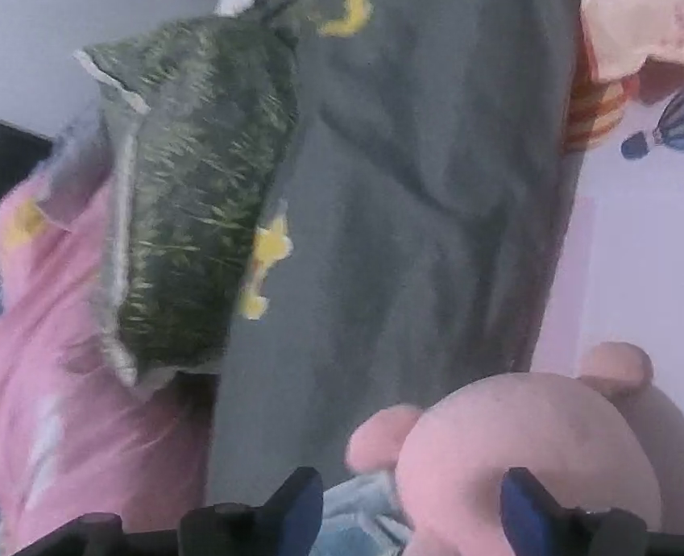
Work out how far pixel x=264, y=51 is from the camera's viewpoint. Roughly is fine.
0.59 meters
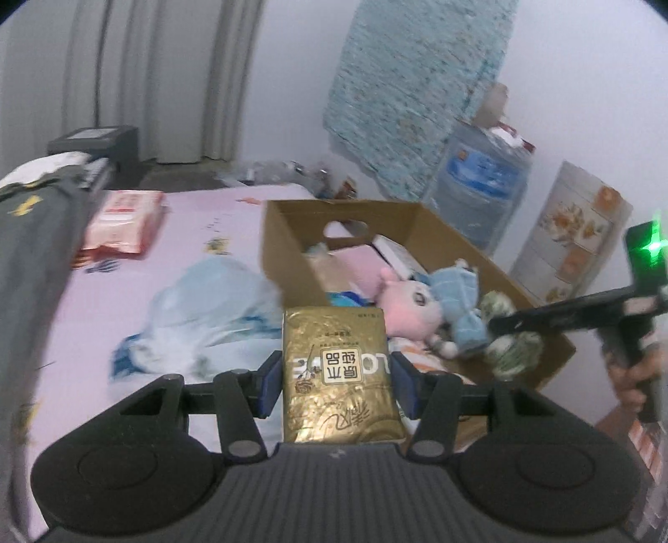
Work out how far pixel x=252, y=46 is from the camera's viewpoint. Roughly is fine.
1.62 meters
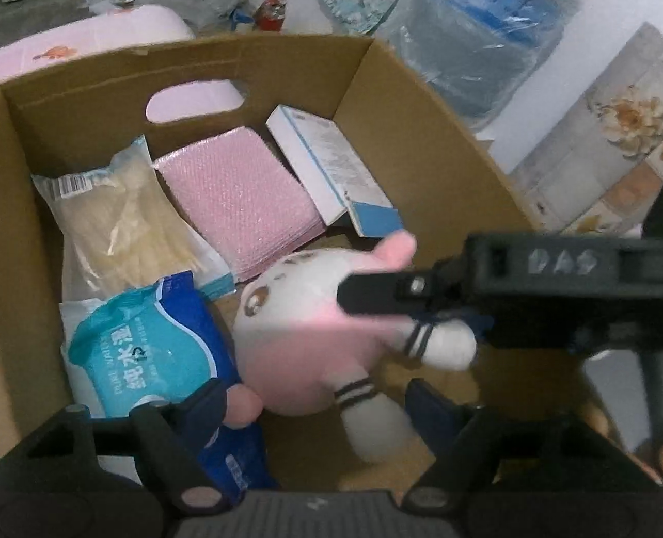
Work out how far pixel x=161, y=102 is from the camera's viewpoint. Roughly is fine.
0.28 meters
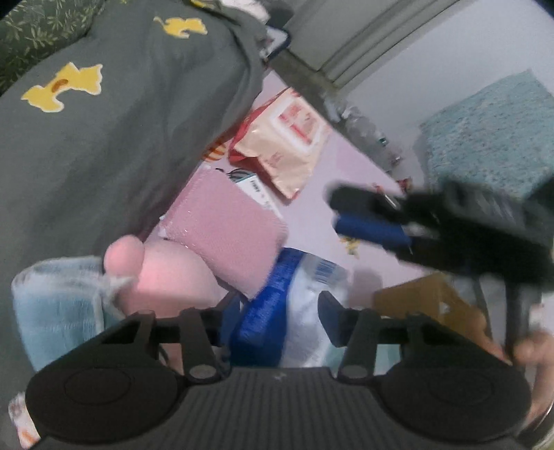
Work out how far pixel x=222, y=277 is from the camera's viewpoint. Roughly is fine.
0.21 meters
